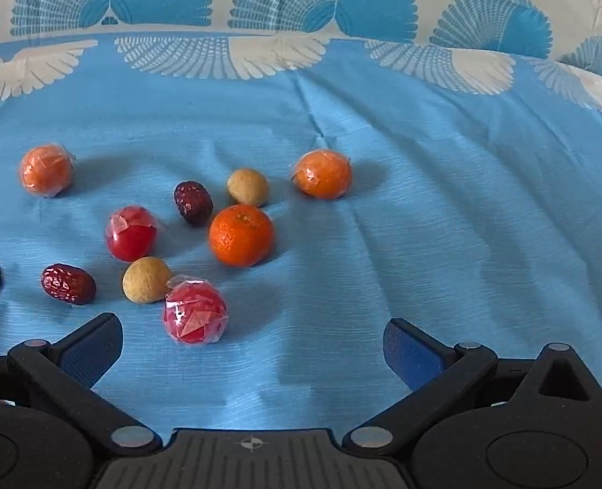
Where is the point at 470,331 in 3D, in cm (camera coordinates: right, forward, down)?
(9.4, 20.7, 4.8)

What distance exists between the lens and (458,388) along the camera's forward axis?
76 mm

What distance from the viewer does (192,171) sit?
0.28 meters

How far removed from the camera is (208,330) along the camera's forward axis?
0.18 metres

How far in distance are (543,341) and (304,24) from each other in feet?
1.52

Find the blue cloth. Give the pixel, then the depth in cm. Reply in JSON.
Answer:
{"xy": [447, 241], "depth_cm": 25.3}

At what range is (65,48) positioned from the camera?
396 mm

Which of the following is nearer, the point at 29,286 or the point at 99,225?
the point at 29,286

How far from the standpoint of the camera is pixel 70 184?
25.3 cm

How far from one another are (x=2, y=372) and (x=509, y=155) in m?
0.41

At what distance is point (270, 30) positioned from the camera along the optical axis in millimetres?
475

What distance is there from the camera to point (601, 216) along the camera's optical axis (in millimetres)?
308

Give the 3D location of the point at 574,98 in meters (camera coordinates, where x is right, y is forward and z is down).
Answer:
(0.434, 0.498, -0.216)

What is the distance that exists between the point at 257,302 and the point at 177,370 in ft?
0.18

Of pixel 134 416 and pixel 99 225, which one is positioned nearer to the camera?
pixel 134 416

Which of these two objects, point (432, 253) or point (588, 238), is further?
point (588, 238)

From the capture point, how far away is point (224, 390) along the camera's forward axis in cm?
17.2

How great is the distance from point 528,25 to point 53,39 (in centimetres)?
72.1
